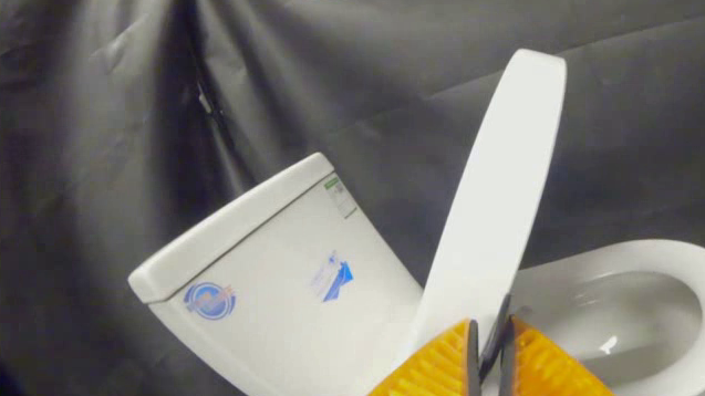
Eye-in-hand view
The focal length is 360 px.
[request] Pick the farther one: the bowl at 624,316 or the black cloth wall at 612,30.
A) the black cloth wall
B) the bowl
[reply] A
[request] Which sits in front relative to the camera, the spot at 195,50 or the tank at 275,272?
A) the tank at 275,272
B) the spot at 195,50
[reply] A
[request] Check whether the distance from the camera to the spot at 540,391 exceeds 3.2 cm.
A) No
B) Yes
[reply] B
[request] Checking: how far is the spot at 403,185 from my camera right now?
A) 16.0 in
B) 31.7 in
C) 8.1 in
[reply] B
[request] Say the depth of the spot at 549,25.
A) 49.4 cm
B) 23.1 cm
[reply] A
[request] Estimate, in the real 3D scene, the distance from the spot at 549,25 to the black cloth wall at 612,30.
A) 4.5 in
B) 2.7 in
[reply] A
